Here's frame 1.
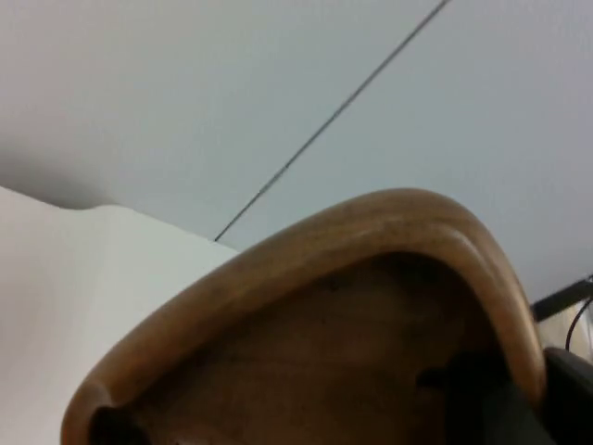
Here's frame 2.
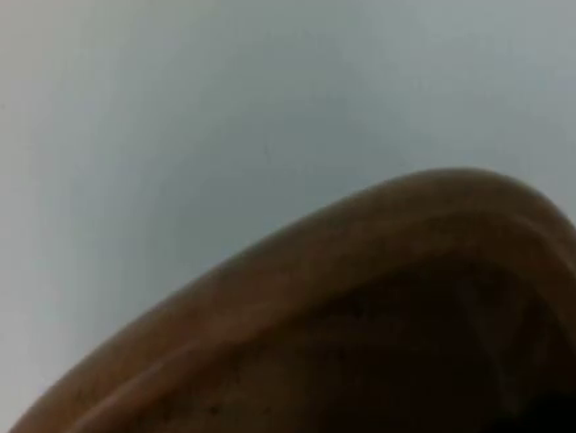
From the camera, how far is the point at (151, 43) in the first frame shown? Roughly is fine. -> It's roughly 17 in from the lens.
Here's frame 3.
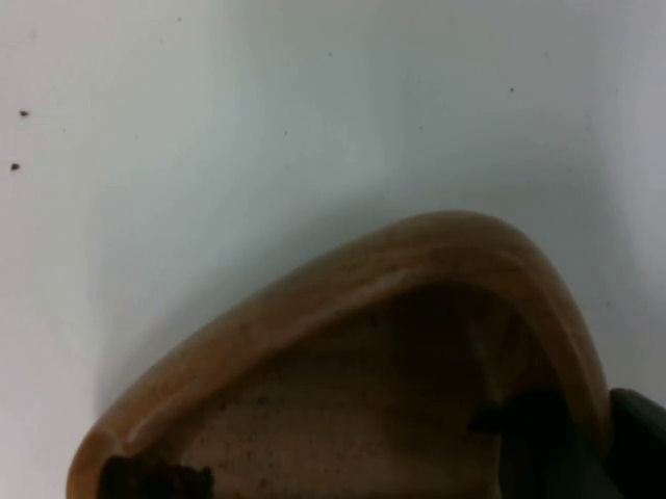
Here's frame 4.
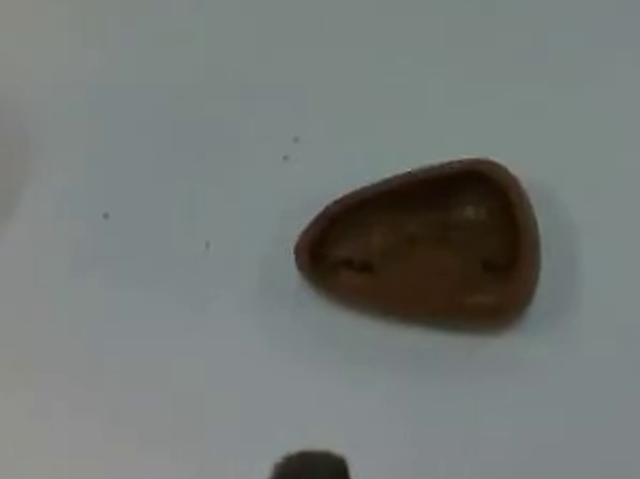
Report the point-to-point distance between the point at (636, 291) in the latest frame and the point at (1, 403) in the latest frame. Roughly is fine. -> Around 10 in, point to point.
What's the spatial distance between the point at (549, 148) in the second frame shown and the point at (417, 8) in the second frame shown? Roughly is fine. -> Looks like 3 in.
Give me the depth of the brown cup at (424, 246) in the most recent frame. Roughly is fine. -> About 20 in from the camera.
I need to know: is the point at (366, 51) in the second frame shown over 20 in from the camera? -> no
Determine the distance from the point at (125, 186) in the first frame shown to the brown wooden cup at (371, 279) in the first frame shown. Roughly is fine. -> It's about 19 in.
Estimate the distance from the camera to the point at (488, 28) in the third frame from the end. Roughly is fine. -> I'd estimate 11 in.
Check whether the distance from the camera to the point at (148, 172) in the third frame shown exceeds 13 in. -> no
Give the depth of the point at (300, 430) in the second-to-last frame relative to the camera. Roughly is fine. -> It's about 5 in away.
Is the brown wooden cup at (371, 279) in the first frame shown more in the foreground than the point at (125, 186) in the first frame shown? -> yes
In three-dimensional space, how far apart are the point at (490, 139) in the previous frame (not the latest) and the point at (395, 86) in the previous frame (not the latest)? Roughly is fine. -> Looks like 1 in.
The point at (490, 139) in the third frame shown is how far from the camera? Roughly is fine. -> It's 5 in away.
